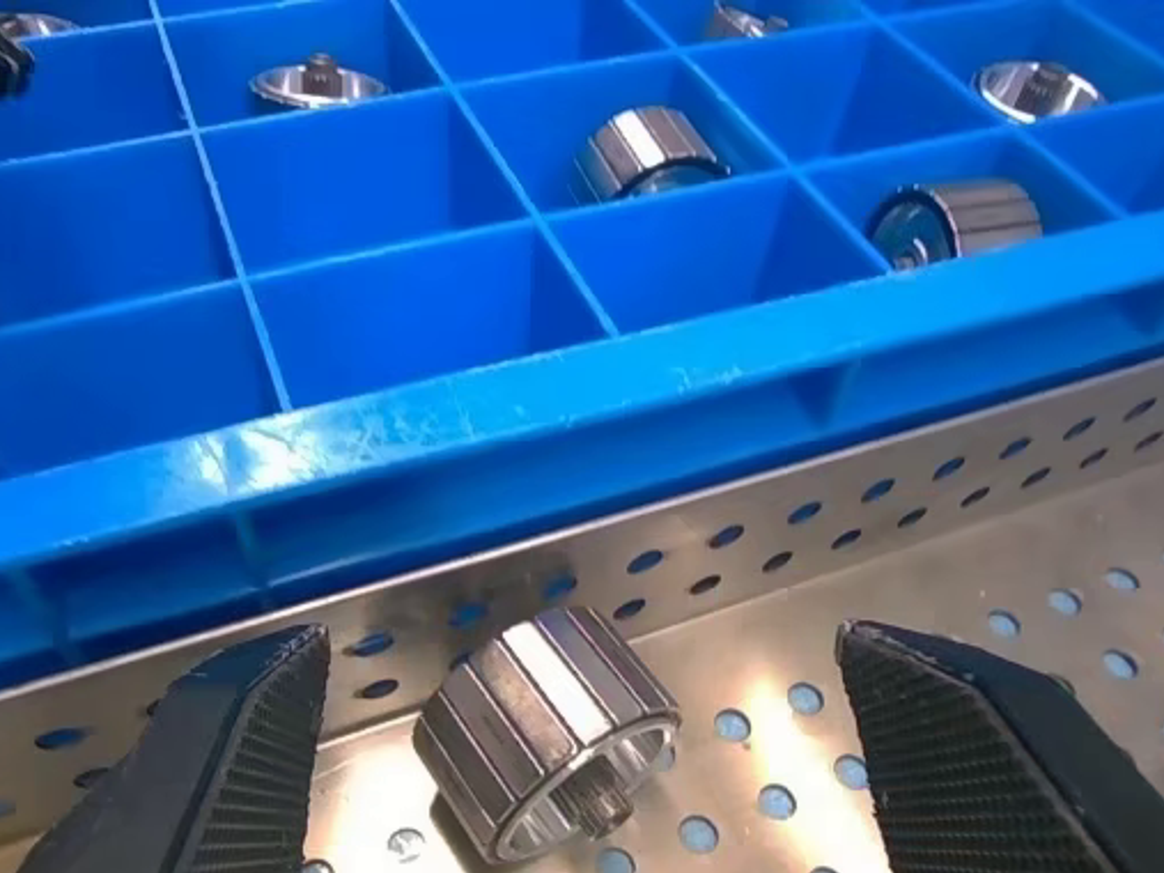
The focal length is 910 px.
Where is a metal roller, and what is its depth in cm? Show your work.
Position in the image: (542, 734)
Edge pixels: (452, 810), (643, 667)
Apparent size = sqrt((643 - 452)^2 + (810 - 667)^2) = 239 px
Real size: about 3.6 cm
Distance = focal length * real size / apparent size = 910 * 3.6 / 239 = 13.7 cm
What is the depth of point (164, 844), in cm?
6.2
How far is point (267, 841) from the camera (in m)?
0.08
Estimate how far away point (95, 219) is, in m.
0.19
